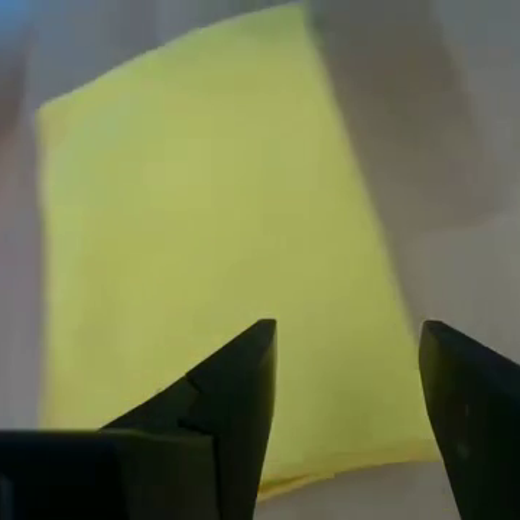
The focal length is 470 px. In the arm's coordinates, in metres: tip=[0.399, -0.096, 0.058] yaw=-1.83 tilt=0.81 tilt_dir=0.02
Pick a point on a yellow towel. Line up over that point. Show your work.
Yellow towel: pixel (214, 236)
Spot straight below the gripper: (387, 388)
Offset right in the picture ≈ -0.069 m
Offset up in the picture ≈ 0.068 m
Picture right, in the arm's axes = (cos(yaw), sin(yaw)) = (cos(-1.83), sin(-1.83)) = (-0.256, -0.967)
Picture up, in the arm's axes = (-sin(yaw), cos(yaw)) = (0.967, -0.256)
Move = offset right × picture right + offset up × picture up = -0.069 × (-0.256, -0.967) + 0.068 × (0.967, -0.256) = (0.083, 0.049) m
Goal = tip + move = (0.399, -0.096) + (0.083, 0.049) = (0.482, -0.047) m
Distance to move = √(0.083² + 0.049²) = 0.096 m
Already lined up (within 0.02 m)? 0.096 ≥ 0.02, so no
